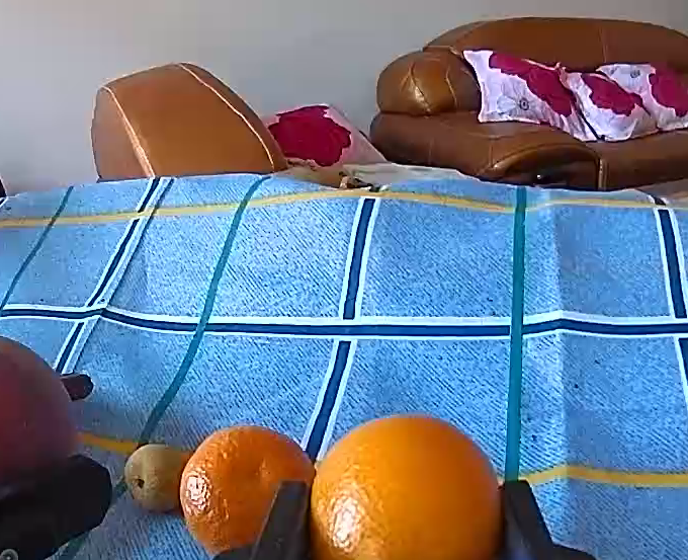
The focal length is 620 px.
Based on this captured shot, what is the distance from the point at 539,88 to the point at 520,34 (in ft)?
1.73

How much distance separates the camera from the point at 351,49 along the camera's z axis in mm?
2583

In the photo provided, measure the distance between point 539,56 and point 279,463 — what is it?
2.75m

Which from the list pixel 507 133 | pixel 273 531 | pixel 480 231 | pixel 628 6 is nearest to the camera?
pixel 273 531

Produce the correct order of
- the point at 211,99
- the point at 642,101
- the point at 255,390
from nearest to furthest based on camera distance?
the point at 255,390, the point at 211,99, the point at 642,101

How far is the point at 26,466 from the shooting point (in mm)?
125

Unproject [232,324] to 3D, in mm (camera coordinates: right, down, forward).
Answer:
(-56, 22, 307)

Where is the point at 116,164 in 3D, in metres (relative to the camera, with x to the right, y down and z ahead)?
(-0.567, -0.293, 1.464)

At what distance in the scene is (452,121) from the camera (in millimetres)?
2273

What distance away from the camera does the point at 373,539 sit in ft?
0.30

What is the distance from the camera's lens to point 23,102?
85.36 inches

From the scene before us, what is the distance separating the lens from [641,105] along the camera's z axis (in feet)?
7.83

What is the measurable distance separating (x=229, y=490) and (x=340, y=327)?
120mm

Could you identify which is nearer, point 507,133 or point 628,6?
point 507,133

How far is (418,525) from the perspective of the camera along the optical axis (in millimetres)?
92

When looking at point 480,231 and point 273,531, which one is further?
point 480,231

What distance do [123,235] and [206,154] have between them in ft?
2.95

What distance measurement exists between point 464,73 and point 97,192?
2.21 m

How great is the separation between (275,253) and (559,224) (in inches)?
5.70

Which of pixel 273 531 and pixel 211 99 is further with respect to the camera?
pixel 211 99

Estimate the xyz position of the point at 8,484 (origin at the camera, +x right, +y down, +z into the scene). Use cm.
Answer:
(-7.6, 4.3, 12.0)

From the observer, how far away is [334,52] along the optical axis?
8.418ft

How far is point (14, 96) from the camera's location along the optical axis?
7.020ft
